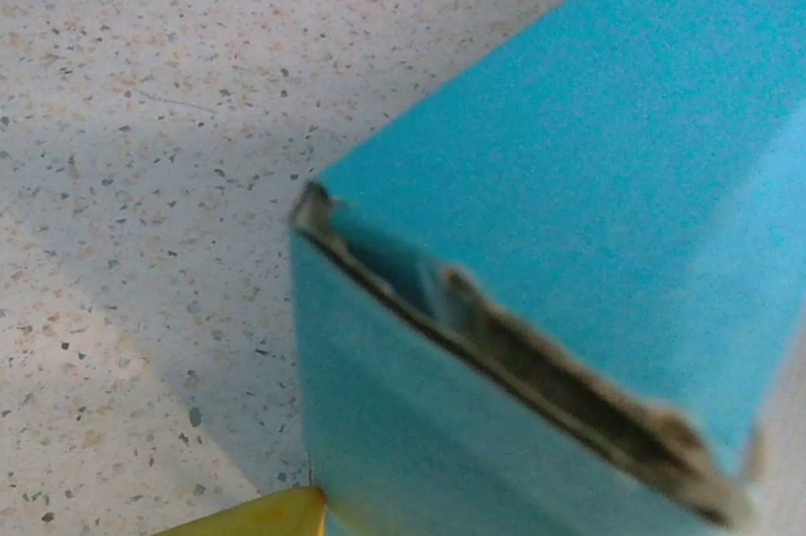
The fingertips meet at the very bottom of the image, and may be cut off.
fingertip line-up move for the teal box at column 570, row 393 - Right by 0.014 m, then up by 0.050 m
